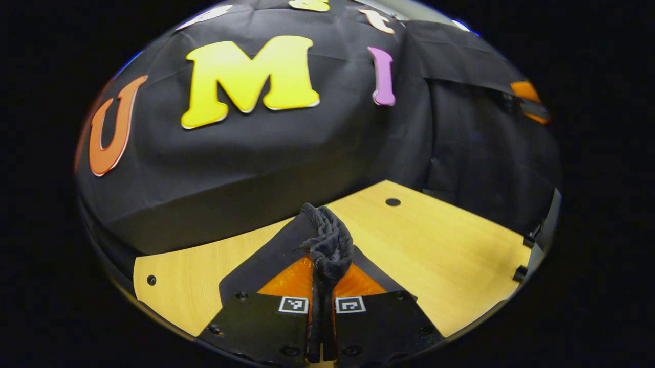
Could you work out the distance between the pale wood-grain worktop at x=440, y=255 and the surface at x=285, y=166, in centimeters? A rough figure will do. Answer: approx. 43 cm
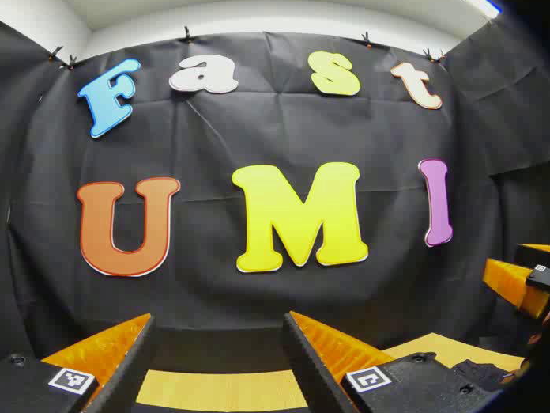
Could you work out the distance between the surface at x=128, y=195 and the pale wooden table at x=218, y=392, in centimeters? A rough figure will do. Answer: approx. 67 cm
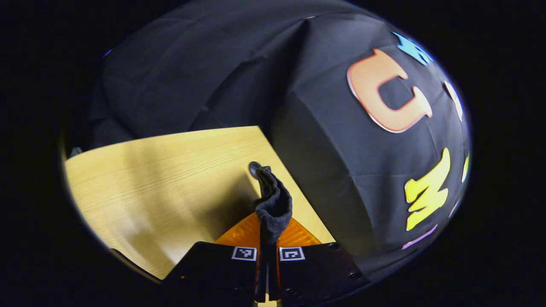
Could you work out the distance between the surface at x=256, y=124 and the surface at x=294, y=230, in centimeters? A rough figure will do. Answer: approx. 40 cm
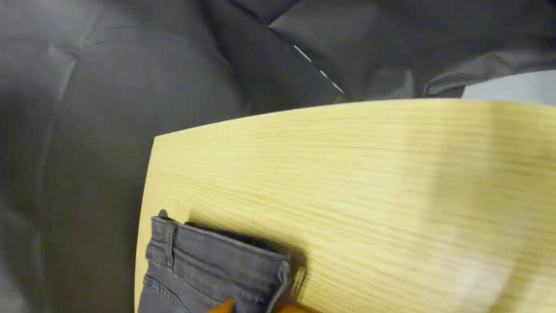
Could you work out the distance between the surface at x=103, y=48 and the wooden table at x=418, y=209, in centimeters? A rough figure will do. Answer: approx. 57 cm
